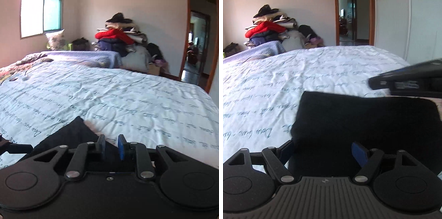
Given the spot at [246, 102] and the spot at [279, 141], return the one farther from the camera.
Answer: spot at [246, 102]
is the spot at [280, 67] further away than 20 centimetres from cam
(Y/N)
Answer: Y
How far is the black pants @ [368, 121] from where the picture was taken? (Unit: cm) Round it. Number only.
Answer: 19
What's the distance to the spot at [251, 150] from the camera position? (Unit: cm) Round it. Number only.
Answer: 18
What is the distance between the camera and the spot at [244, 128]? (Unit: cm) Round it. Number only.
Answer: 22
